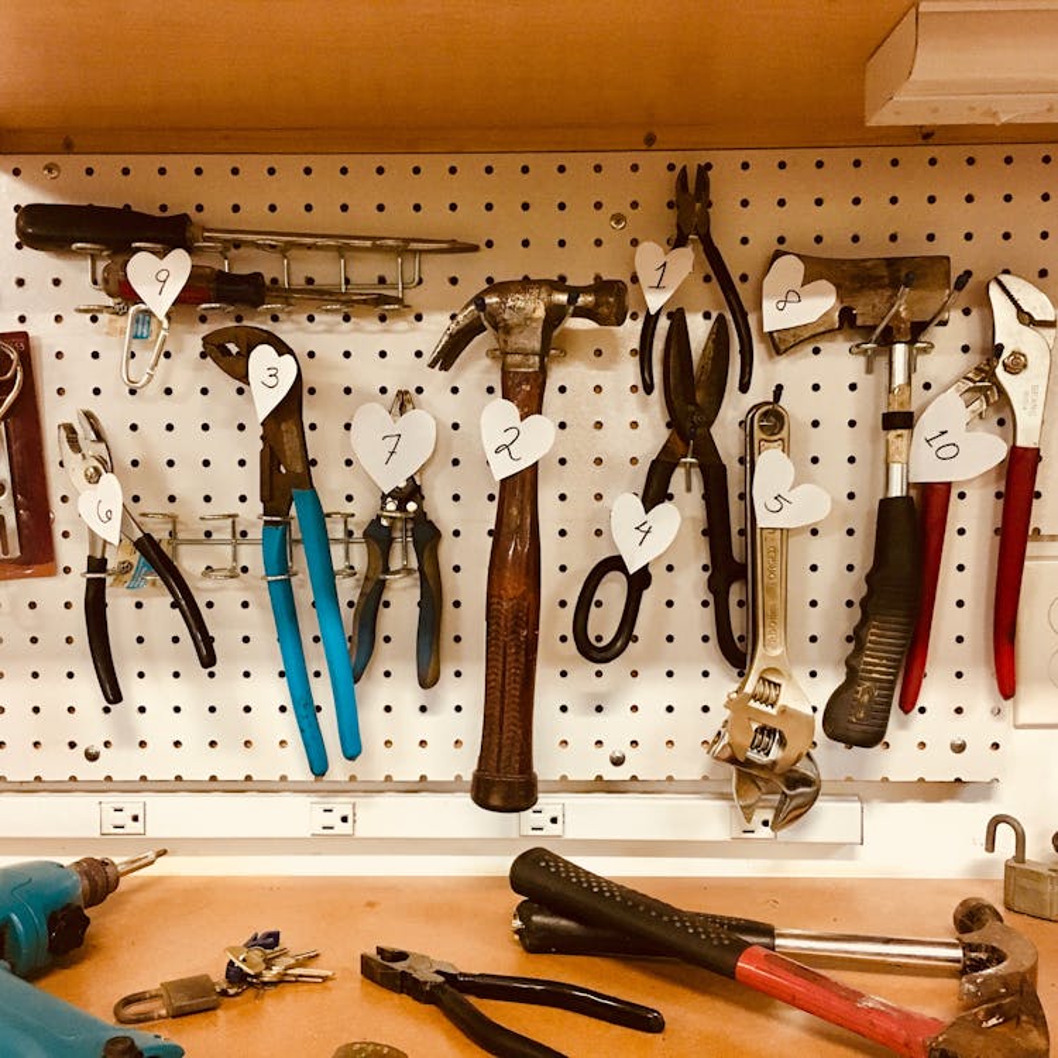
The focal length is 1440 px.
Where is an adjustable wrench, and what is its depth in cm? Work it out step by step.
Position in the image: (769, 672)
Edge pixels: (761, 405), (773, 828)
Size in the image = √((773 - 761)² + (828 - 405)²) = 423 px
Physical size ≈ 27.1 cm
Distance from the camera = focal length × physical size / size in the image = 1440 × 27.1 / 423 = 92.3 cm
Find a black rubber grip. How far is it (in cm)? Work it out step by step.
Position in the image: (611, 943)
Edge pixels: (515, 931), (772, 934)
Size in the image = √((772 - 515)² + (934 - 931)²) = 257 px
Physical size ≈ 15.4 cm
Distance from the camera = focal length × physical size / size in the image = 1440 × 15.4 / 257 = 86.3 cm
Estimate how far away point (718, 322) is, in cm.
93.9
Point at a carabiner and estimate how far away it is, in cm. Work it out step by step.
Position in the image: (154, 351)
Edge pixels: (134, 388), (148, 309)
Size in the image = √((148 - 134)² + (388 - 309)²) = 80 px
Physical size ≈ 5.2 cm
Distance from the camera = focal length × physical size / size in the image = 1440 × 5.2 / 80 = 93.6 cm
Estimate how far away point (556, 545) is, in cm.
96.4
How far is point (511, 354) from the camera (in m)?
0.912
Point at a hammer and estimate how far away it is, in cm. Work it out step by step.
Position in the image: (518, 517)
Edge pixels: (501, 809), (531, 280)
Size in the image = √((531 - 501)² + (809 - 280)²) = 530 px
Physical size ≈ 33.2 cm
Distance from the camera = focal length × physical size / size in the image = 1440 × 33.2 / 530 = 90.2 cm
